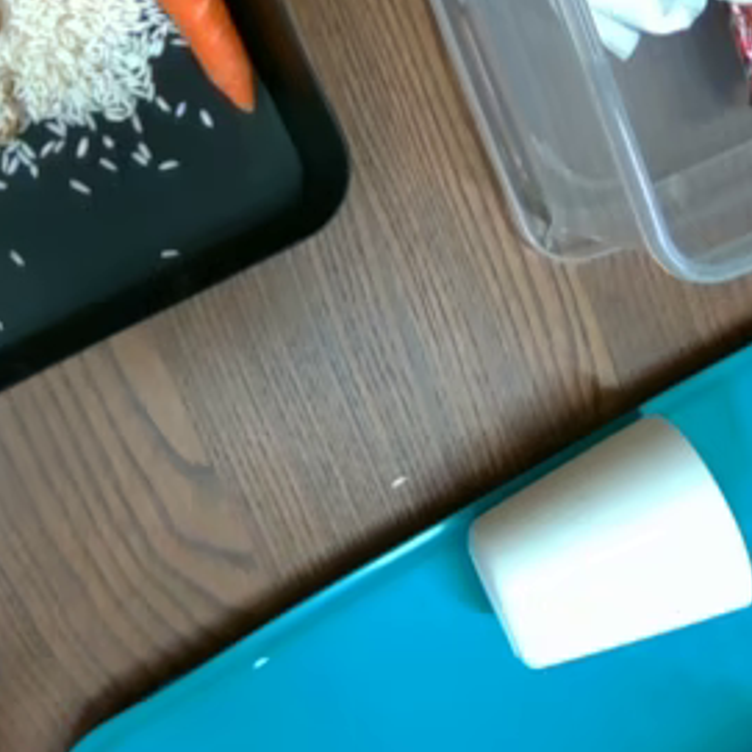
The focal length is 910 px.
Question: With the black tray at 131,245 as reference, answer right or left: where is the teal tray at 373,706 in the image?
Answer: right

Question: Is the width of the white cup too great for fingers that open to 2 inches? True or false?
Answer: true

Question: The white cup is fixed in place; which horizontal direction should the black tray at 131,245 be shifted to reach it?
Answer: right

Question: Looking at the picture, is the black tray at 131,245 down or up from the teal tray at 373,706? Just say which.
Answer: up

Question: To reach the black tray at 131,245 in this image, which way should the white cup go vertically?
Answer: up

